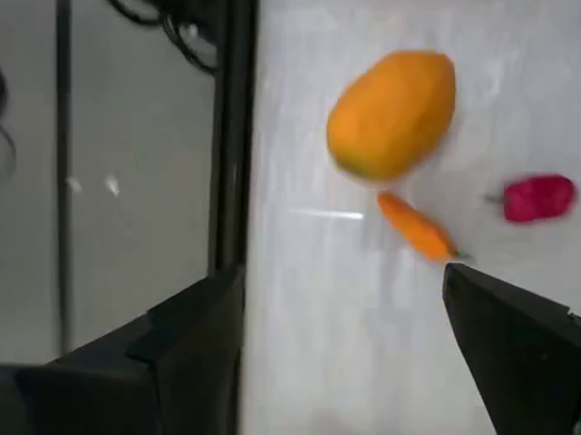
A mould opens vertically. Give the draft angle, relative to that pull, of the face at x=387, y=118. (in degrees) Approx. 76 deg.
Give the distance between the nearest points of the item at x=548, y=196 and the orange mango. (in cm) Approx. 3.9 cm.
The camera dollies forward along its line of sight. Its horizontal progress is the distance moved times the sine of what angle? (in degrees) Approx. 21 deg.
